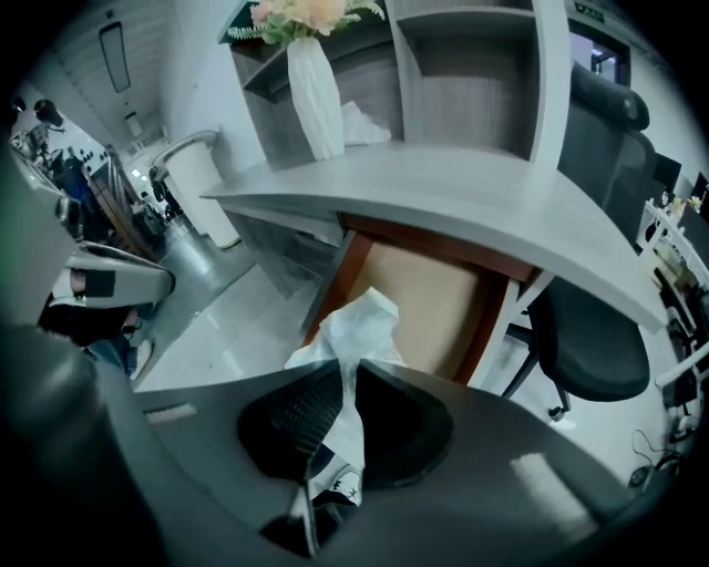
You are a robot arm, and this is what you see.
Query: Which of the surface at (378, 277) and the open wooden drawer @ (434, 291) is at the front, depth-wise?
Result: open wooden drawer @ (434, 291)
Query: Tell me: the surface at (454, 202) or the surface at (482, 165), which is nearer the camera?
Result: surface at (454, 202)
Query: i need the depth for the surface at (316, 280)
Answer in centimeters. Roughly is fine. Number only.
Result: 105
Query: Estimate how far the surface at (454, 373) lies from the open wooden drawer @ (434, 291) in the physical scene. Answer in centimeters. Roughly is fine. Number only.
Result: 10
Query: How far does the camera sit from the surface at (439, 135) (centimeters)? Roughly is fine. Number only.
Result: 32
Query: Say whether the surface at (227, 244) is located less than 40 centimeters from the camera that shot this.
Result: no
